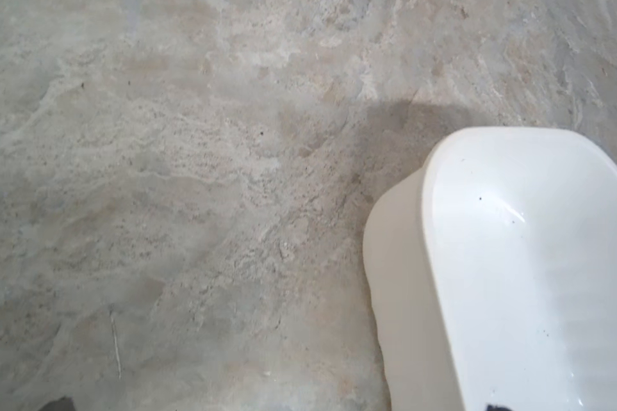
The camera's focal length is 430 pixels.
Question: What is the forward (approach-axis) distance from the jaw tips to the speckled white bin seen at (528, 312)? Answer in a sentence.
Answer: The speckled white bin seen at (528, 312) lies ahead of the gripper tips, along the gripper axis, by 14.1cm.

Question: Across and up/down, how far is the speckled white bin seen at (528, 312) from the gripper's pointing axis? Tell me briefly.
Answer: The gripper should go 15.2cm right and 12.1cm down.

